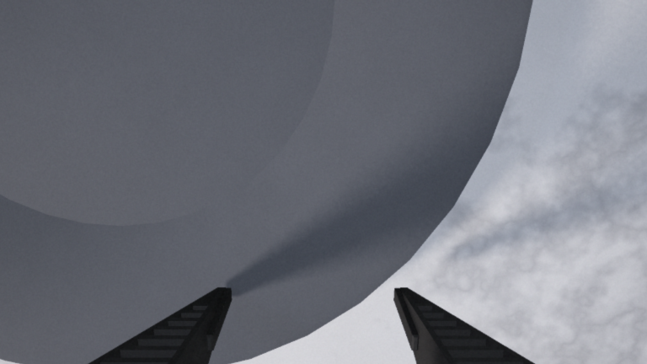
point x=65, y=23 sideways correction: left: 0.077m
point x=627, y=63 sideways correction: right: 0.103m
point x=249, y=53 sideways correction: left: 0.020m
forward reach from fingertips to point x=249, y=53: 0.006m
point x=65, y=23 forward distance from tips along the gripper's axis: 0.006m
tool tip to point x=627, y=63 along axis: 0.008m
